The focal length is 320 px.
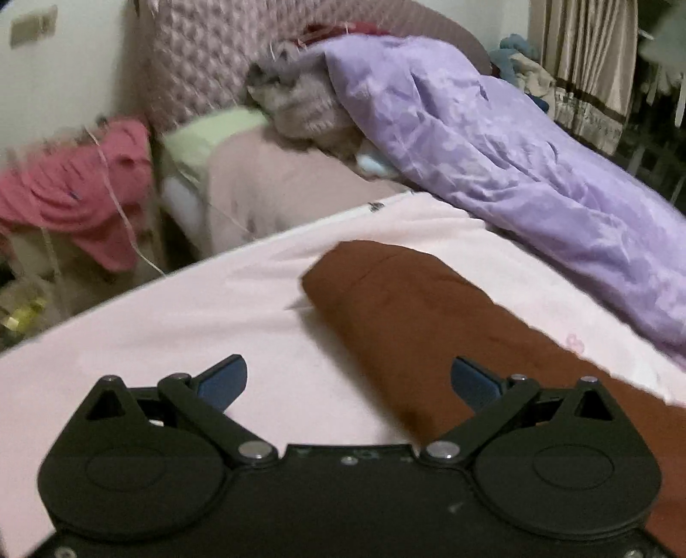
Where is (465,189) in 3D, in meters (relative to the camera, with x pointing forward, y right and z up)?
(0.415, 0.159, 0.124)

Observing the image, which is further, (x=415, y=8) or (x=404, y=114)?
(x=415, y=8)

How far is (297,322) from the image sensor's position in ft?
0.784

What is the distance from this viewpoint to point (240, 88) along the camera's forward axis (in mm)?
673

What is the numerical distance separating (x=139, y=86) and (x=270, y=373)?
2.927 ft

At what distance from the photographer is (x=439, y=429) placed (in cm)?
16.6

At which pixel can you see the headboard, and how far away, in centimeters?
(206, 56), 59.0 centimeters

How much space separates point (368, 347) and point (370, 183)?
324 millimetres

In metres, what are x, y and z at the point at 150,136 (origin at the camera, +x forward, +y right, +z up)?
(0.654, -0.520, 0.371)

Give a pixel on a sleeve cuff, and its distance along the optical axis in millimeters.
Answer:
[343, 274], 232 millimeters

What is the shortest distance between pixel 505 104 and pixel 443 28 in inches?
23.22

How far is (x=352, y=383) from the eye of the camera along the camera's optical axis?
0.675 ft

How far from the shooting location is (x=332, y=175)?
0.477m

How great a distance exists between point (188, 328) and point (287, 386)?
8.9 cm

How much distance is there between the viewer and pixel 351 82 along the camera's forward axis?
1.482 ft

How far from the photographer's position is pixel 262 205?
450 millimetres

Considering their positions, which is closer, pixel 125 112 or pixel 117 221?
pixel 117 221

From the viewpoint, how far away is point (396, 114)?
1.493 feet
